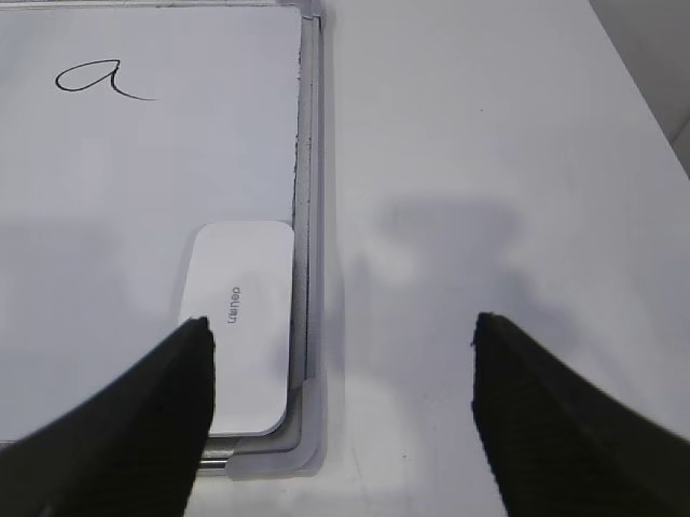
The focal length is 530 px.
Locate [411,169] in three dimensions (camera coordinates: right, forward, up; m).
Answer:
(0.050, 0.415, 0.054)

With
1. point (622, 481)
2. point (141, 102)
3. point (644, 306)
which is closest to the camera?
point (622, 481)

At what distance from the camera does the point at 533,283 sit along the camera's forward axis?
0.356 meters

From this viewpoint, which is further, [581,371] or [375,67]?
[375,67]

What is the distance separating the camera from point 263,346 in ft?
0.936

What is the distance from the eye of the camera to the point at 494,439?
10.9 cm

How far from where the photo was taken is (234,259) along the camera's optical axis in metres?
0.324

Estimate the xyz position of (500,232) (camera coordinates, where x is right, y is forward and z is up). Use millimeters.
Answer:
(110, 381, 5)

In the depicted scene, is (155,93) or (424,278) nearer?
(424,278)

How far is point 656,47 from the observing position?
56.1cm

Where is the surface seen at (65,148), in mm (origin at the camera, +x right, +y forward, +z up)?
(-222, 420, 71)

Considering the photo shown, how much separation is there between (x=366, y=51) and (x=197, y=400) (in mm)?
452

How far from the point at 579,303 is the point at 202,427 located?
0.979 ft

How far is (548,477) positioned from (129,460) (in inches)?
2.51

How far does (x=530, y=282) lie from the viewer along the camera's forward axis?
35.6cm

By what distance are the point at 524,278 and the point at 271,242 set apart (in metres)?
0.171

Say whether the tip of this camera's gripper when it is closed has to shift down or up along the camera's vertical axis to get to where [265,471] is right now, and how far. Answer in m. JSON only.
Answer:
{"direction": "down", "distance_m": 0.093}

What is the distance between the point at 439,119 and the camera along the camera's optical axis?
0.449 m

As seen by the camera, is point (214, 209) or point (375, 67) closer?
point (214, 209)

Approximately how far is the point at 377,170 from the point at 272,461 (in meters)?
0.227

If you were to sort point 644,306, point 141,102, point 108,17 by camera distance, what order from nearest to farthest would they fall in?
point 644,306 < point 141,102 < point 108,17

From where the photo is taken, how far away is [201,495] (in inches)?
11.00

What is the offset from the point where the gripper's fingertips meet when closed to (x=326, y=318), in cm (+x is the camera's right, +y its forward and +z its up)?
(-1.3, 21.9, -2.6)

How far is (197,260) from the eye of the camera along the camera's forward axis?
1.068 ft

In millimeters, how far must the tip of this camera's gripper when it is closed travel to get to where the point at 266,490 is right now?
198

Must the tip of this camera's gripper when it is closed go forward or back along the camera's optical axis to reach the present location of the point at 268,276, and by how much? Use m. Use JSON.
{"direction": "forward", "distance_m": 0.190}

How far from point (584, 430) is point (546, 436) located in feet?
0.036
